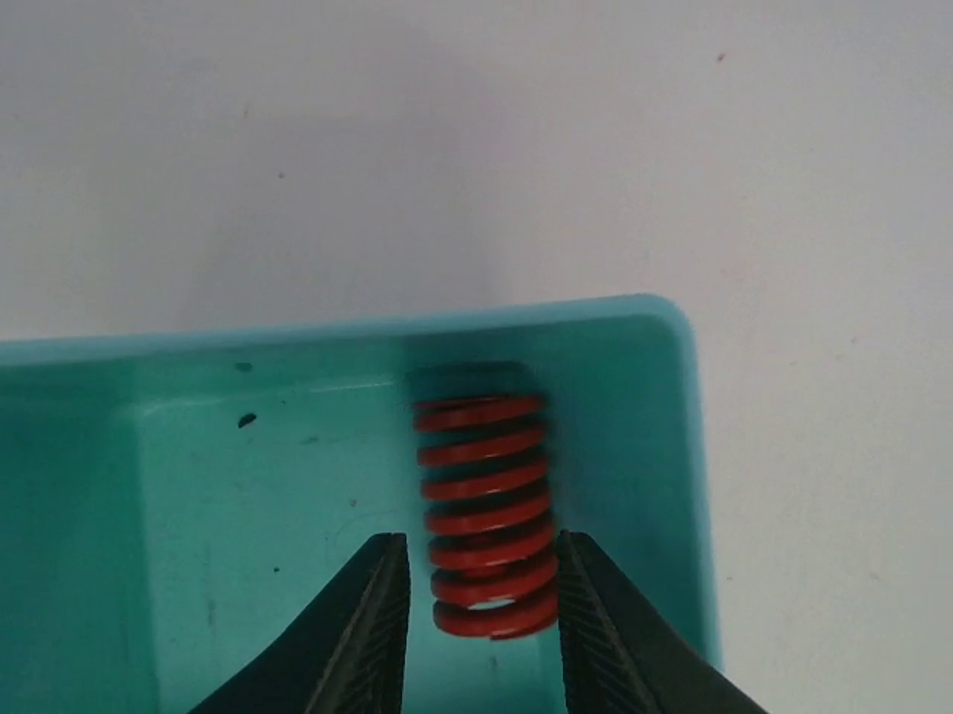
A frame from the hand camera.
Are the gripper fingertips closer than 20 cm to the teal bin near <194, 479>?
Yep.
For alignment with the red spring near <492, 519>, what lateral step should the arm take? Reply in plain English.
Best guess: 0.3 cm to the right.
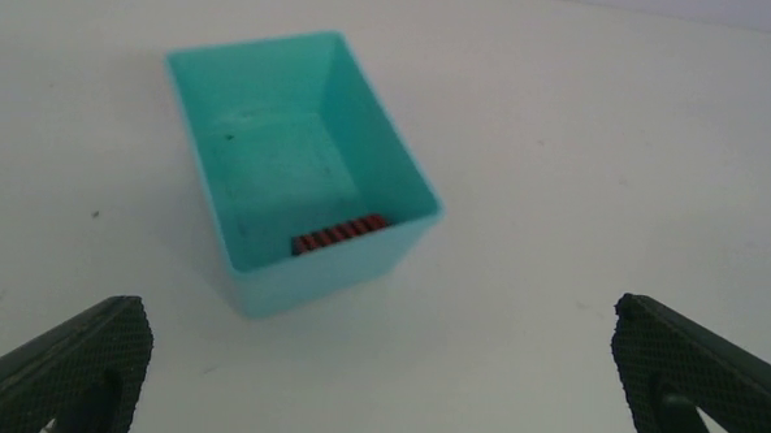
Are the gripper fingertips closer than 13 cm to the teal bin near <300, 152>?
Nope.
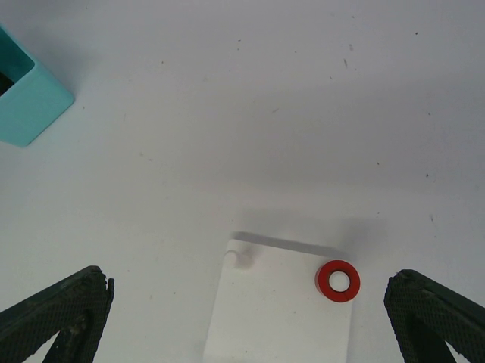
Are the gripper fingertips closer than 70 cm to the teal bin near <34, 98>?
Yep.
